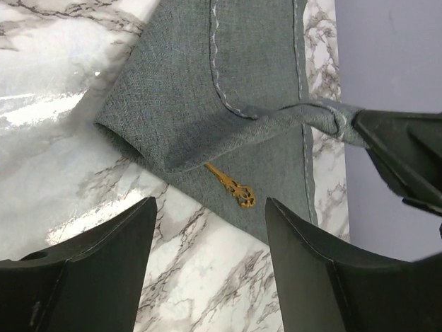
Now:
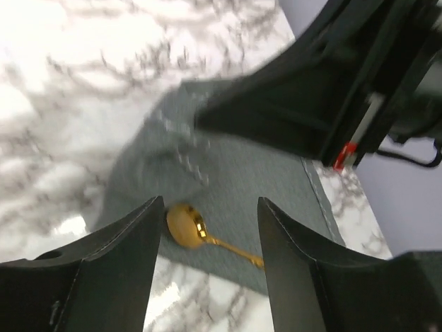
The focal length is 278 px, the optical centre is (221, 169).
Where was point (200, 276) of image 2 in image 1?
[157, 183]
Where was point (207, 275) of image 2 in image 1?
[166, 185]
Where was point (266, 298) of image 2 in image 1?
[227, 224]
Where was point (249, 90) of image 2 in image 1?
moved
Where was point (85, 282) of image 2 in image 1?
on the gripper
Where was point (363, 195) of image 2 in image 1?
[342, 143]
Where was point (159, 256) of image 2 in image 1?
[107, 146]
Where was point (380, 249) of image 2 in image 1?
[340, 198]
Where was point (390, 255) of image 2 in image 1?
[347, 210]
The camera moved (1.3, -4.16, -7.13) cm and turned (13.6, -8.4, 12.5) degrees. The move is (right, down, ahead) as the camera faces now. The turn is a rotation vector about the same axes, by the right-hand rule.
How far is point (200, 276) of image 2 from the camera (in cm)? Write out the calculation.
In image 1: (157, 183)
Lens distortion: small
Corrected for the turn = (157, 183) rotated by (-13.6, 8.4, -12.5) degrees = (209, 259)
Parallax in y = 259 - 276 = -17 px
Pixels from centre = 259 - 169 = 90 px
Depth = (focal length * move down - pixels from centre * move ahead) / parallax = (278 * (-4.16) - 90 * (-7.13)) / (-17) = (-1156.48 - (-641.7)) / (-17) = -514.78 / (-17) = 30.3 cm
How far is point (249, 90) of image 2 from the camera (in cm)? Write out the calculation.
In image 1: it moved, so can't triangulate
Estimated depth ~ 16.1 cm
